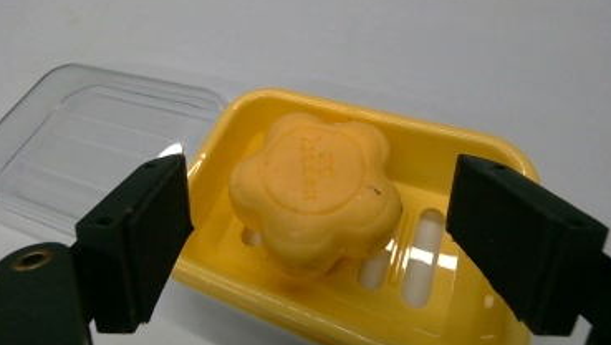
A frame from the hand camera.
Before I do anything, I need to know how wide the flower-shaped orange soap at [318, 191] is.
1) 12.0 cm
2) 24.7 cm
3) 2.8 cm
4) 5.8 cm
4

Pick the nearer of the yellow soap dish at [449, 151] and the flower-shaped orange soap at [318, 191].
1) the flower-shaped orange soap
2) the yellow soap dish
1

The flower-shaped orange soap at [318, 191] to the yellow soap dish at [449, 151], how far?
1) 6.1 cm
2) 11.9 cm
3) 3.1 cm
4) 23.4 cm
1

